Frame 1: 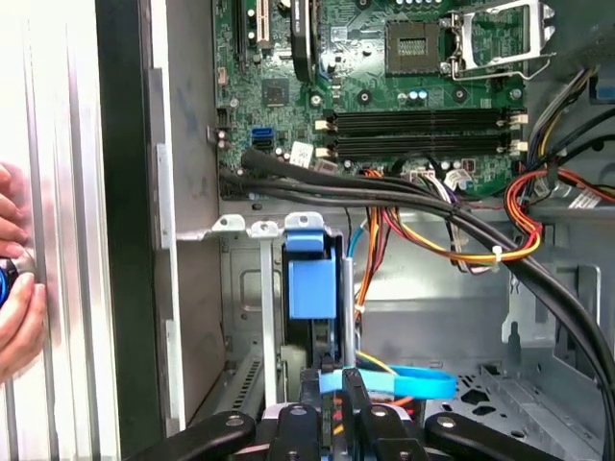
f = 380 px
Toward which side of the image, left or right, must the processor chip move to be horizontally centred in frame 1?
left
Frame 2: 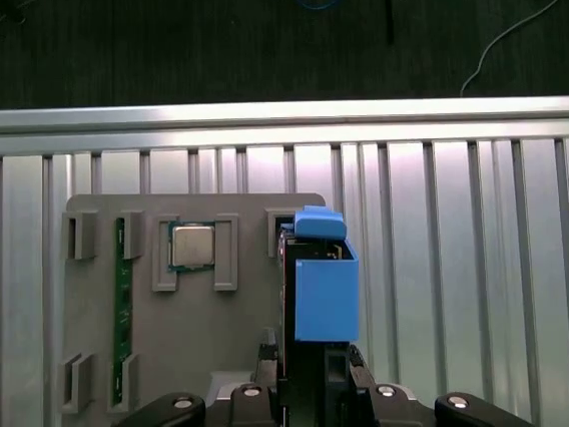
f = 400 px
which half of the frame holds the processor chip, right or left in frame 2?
left
